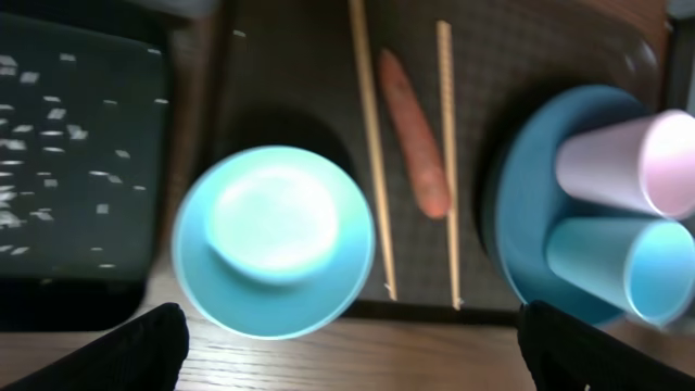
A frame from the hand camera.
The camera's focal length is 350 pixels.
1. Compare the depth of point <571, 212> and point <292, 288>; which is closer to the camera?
Point <292, 288>
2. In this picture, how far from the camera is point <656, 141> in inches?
About 11.1 inches
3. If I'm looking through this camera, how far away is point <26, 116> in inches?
About 8.3 inches
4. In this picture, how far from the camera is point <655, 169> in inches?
About 11.2 inches
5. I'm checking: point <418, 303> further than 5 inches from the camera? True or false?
True
